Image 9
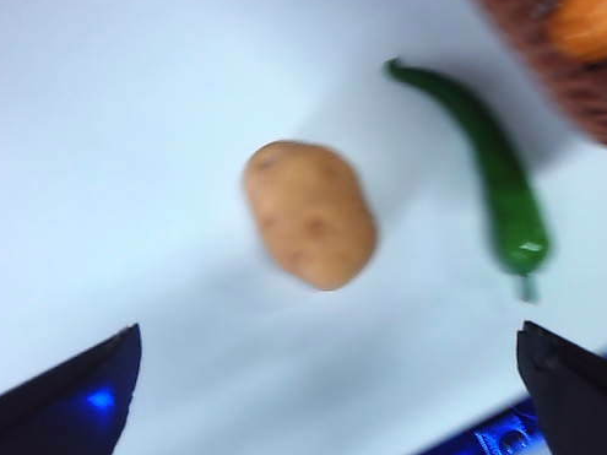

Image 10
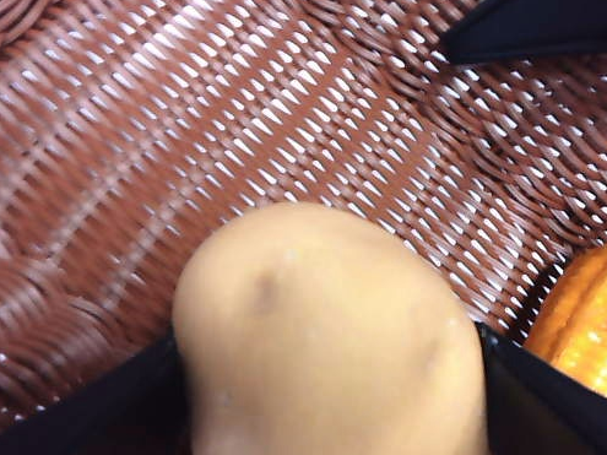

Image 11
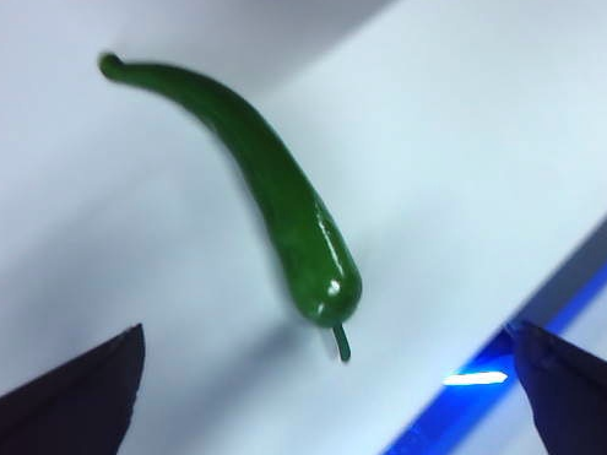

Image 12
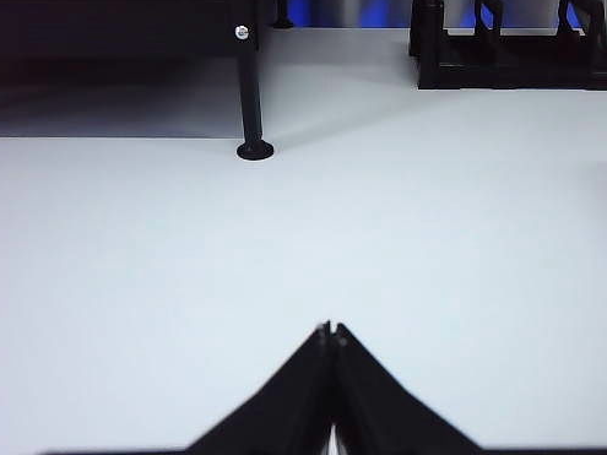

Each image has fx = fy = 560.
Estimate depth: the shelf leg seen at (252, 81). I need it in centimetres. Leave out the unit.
40.0

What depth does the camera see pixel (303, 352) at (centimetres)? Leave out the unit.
11.3

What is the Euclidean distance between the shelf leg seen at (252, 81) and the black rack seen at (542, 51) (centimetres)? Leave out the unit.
34.0

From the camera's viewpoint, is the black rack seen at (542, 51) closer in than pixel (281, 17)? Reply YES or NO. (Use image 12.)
YES

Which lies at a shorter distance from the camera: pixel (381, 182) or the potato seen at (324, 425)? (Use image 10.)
potato seen at (324, 425)

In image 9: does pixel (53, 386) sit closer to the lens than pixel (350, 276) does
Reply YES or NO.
YES

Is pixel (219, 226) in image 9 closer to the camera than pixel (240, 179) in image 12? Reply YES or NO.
YES

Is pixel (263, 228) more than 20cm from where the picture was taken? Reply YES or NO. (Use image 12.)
YES

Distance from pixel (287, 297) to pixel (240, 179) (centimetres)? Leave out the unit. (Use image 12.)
13.4

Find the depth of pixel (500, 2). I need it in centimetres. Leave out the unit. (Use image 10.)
18.4

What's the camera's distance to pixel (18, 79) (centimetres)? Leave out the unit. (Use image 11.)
26.5

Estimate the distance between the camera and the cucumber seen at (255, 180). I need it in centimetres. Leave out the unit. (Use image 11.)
24.3

